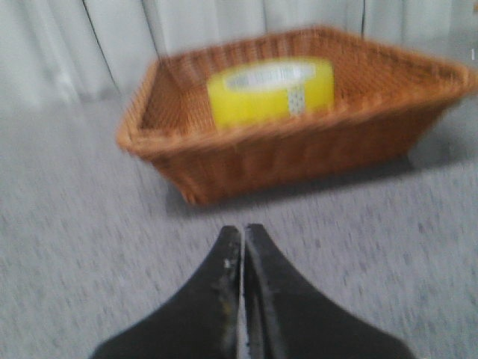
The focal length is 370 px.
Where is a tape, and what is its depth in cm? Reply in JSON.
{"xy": [270, 91], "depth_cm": 27.9}
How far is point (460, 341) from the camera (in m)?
0.153
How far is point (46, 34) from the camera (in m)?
0.569
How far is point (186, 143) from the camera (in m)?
0.212
